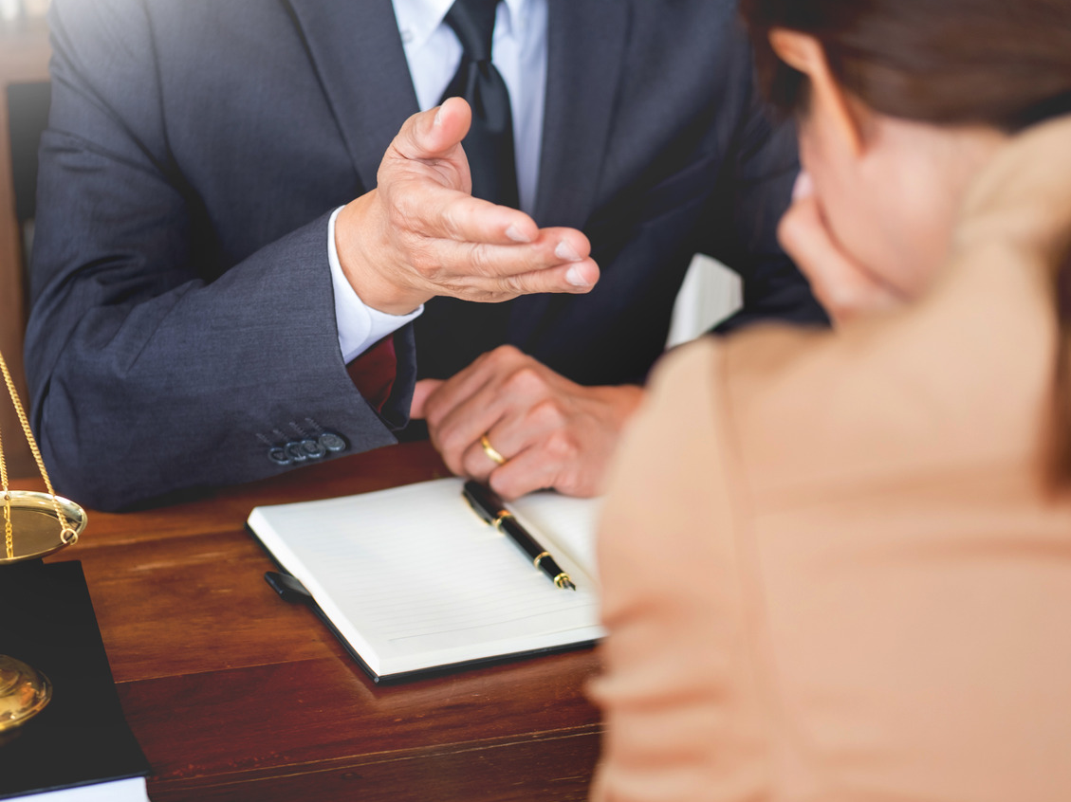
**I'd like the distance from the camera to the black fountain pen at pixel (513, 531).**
Approximately 1.003m.

